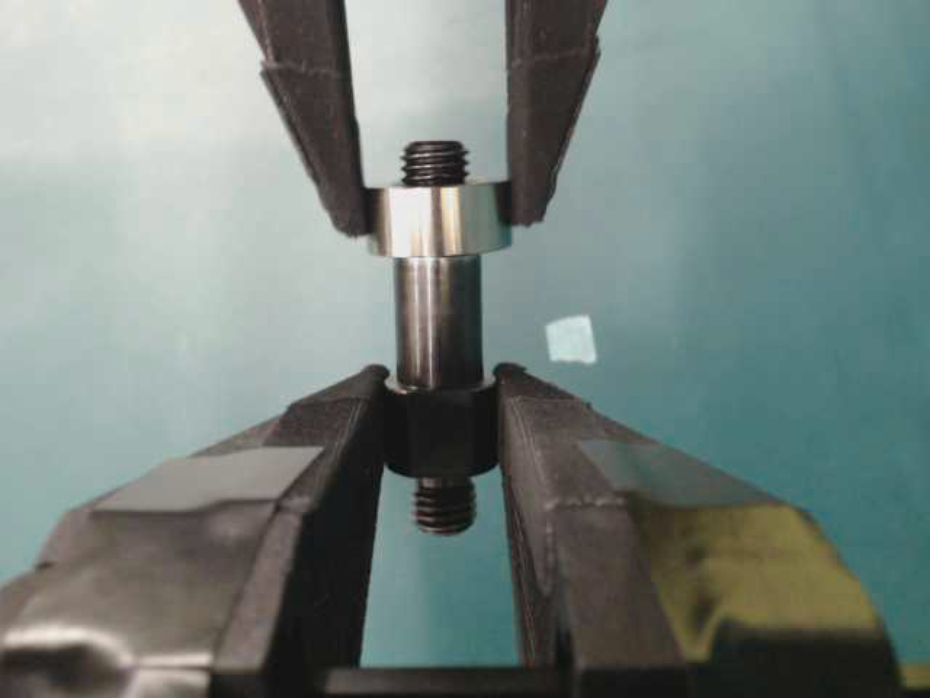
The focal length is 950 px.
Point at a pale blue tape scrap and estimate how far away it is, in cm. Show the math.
Position in the image: (570, 339)
Opposite edges: (567, 315), (574, 363)
Size in the image = √((574 - 567)² + (363 - 315)²) = 49 px
Real size ≈ 1.2 cm
Distance = focal length × real size / size in the image = 950 × 1.2 / 49 = 23.3 cm
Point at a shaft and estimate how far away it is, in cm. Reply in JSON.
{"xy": [438, 311], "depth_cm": 15.1}
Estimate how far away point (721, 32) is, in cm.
25.6
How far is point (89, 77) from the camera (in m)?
0.278
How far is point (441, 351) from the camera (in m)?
0.153
